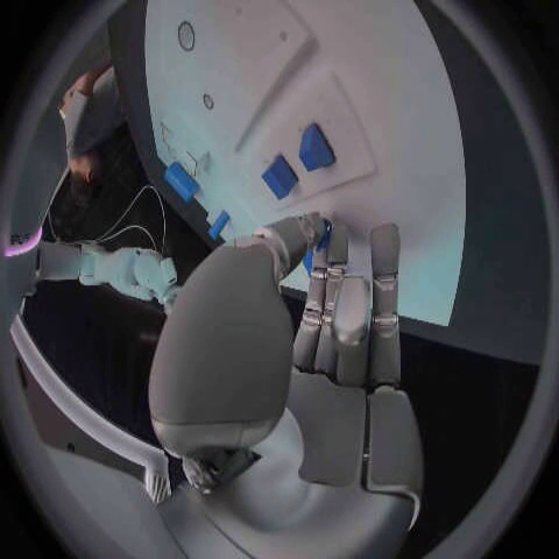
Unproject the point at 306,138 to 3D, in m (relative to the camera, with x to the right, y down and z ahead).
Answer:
(0.015, -0.066, 0.077)

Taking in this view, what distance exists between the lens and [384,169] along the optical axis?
7.3 centimetres

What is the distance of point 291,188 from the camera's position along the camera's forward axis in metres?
0.112

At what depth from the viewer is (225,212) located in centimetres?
22.5

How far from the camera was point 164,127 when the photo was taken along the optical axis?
0.125 m

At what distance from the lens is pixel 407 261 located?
0.109 m

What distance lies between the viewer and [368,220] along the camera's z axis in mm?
110

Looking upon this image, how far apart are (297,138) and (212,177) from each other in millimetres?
156

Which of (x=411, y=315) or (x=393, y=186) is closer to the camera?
(x=393, y=186)

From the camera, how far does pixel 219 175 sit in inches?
7.05

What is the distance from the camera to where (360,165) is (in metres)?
0.078

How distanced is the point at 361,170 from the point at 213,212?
0.272m

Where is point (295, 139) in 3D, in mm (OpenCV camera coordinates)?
(10, -75, 88)

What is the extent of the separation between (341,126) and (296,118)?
1.13 inches

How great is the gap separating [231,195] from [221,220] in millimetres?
38

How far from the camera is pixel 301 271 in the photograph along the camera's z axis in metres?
0.265

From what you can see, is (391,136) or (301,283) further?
(301,283)

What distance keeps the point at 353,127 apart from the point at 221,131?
11.4 centimetres

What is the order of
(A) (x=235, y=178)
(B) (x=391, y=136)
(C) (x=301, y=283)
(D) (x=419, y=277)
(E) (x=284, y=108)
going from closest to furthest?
(B) (x=391, y=136)
(E) (x=284, y=108)
(D) (x=419, y=277)
(A) (x=235, y=178)
(C) (x=301, y=283)

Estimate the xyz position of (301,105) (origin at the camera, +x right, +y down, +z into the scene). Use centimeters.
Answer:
(1.2, -8.2, 7.0)

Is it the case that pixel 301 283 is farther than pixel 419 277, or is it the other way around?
pixel 301 283

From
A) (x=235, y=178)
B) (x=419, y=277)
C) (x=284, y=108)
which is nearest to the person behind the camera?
(x=284, y=108)

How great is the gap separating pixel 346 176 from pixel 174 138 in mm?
202
